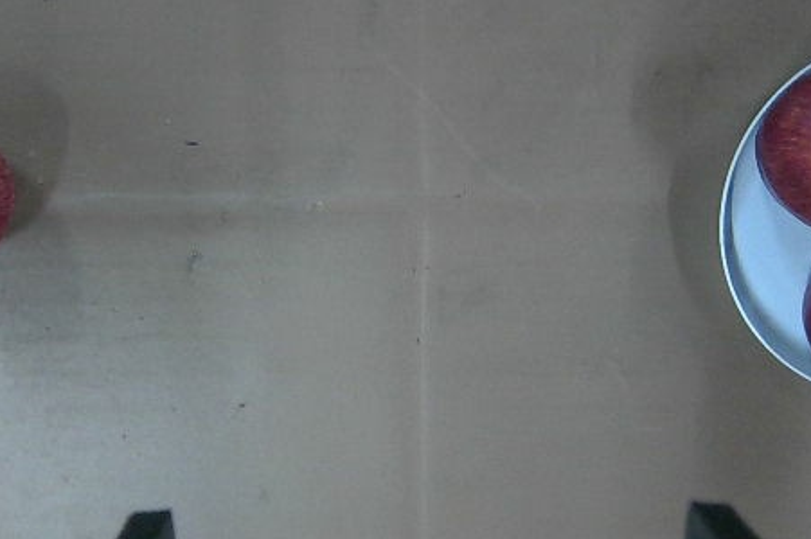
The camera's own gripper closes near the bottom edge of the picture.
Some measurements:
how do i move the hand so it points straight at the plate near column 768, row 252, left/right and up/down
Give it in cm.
right 18.9, up 1.9

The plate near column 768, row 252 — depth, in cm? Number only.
41.8

